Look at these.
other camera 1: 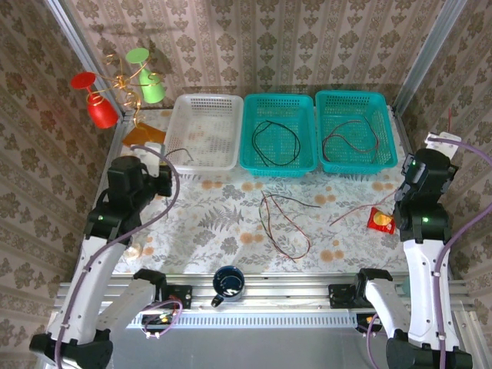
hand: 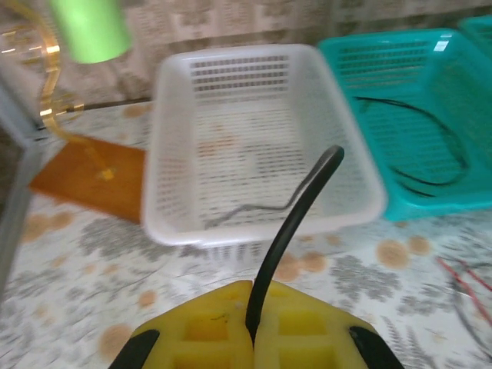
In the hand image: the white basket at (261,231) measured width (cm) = 27.0
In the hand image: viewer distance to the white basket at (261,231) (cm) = 30.6
